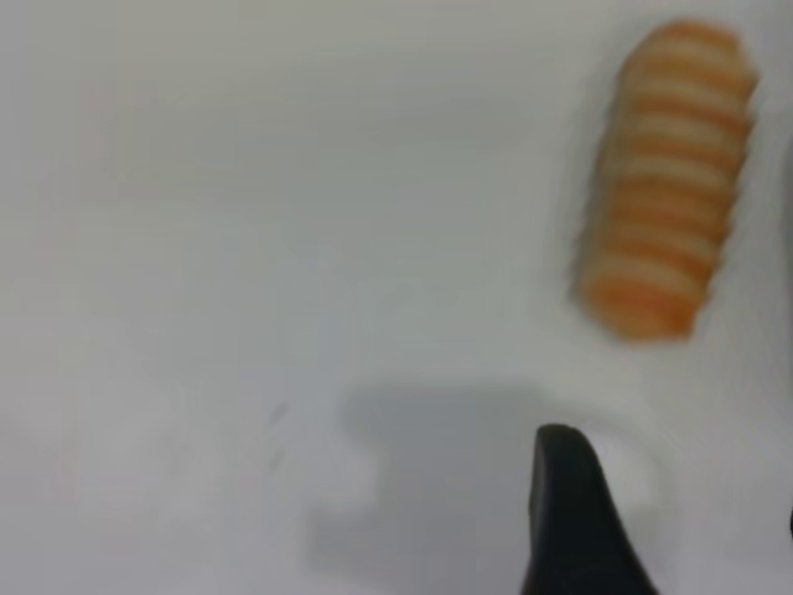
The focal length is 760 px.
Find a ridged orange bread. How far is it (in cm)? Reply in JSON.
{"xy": [673, 149], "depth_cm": 33.9}
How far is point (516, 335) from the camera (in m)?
0.375
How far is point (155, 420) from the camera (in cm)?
38.8
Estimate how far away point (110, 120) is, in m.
0.422
